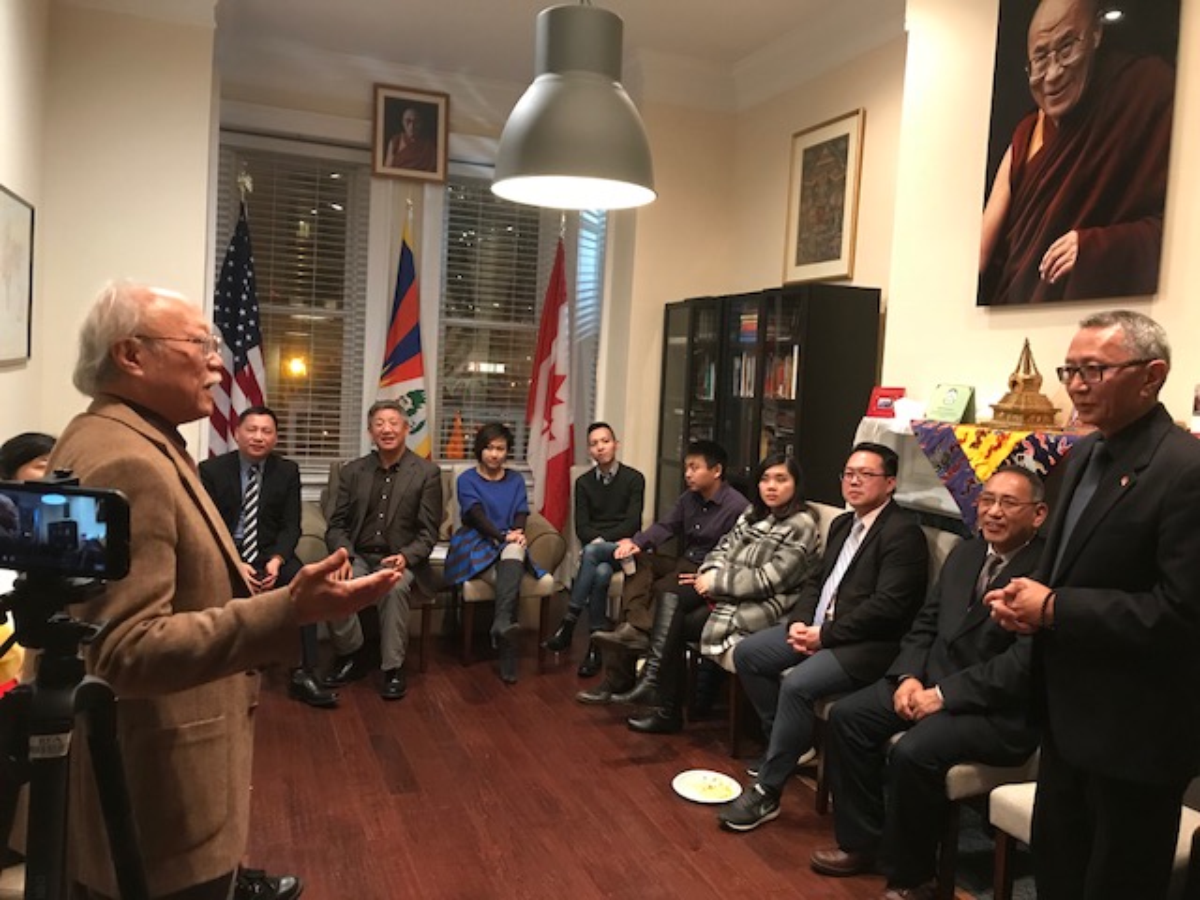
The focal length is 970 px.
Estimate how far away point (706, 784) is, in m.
3.502
